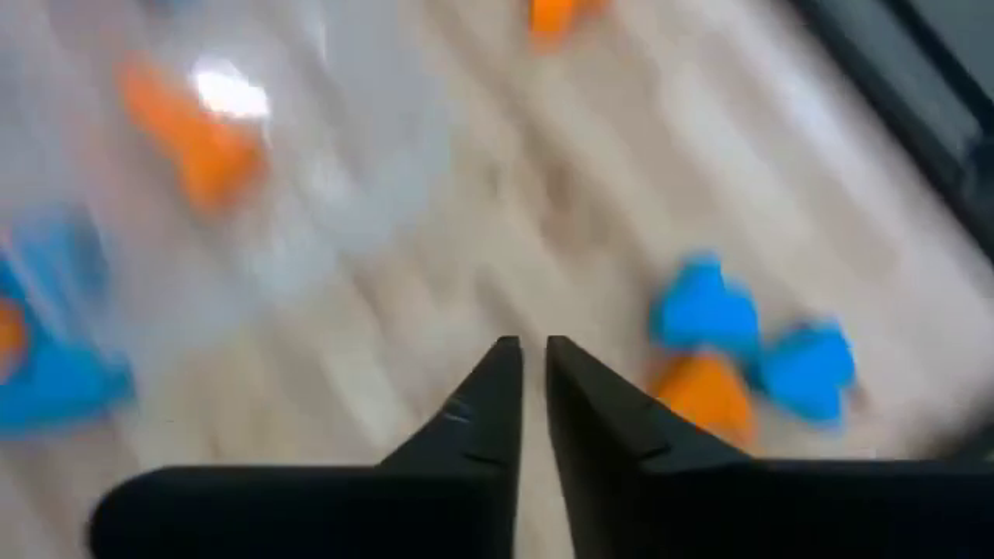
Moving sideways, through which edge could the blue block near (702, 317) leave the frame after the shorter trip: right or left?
right
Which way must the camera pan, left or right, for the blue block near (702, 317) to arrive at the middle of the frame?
right
